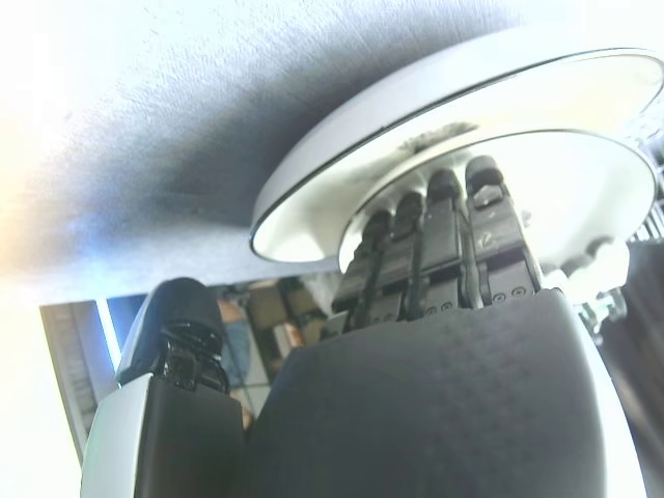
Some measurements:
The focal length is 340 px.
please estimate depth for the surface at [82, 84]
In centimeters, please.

7.5 centimeters.

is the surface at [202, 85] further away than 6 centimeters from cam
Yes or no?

yes

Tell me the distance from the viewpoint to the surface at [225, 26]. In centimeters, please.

Maybe 7.5 centimeters.

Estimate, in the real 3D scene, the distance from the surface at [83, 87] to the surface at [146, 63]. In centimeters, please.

About 1.5 centimeters apart.

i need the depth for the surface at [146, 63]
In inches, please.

I'd say 3.0 inches.

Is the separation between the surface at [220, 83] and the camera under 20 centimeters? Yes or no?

yes

